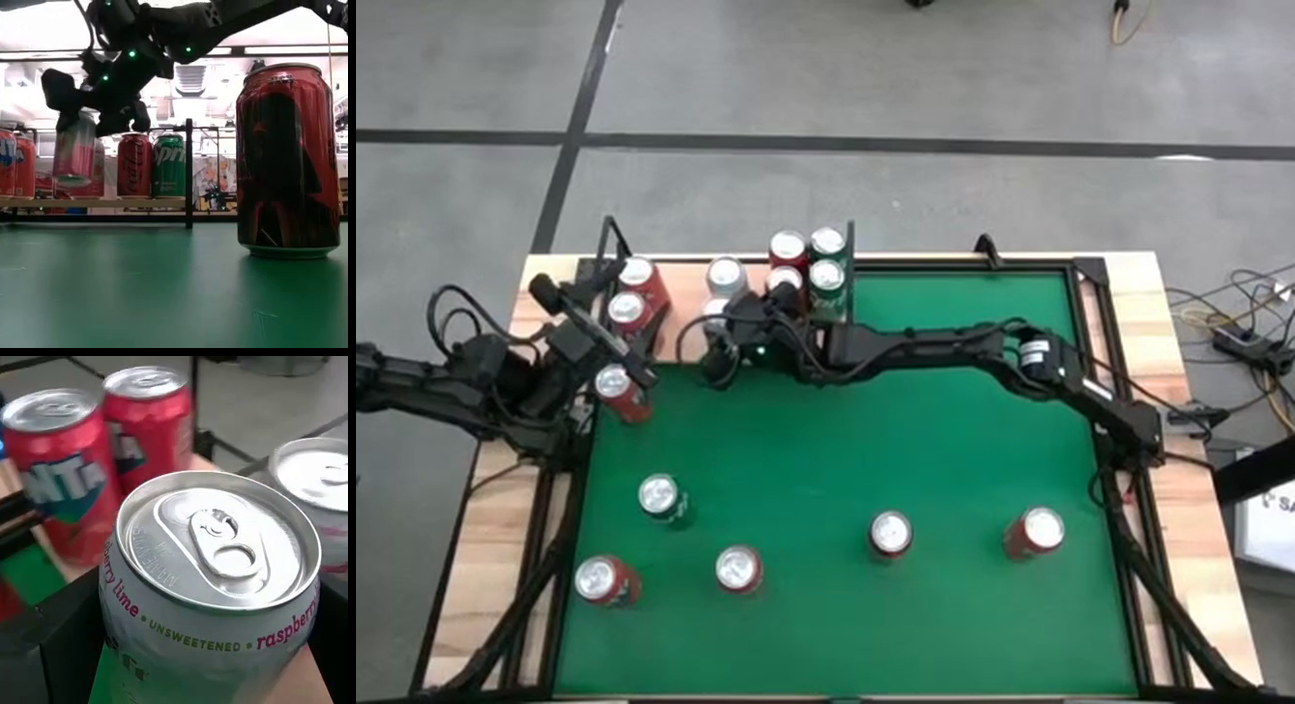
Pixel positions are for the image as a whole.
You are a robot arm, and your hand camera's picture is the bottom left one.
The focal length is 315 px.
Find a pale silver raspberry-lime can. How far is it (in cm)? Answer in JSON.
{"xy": [210, 597], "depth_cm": 7.0}
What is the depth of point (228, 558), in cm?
7.8
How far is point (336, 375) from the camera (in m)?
2.69
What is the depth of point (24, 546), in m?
0.33
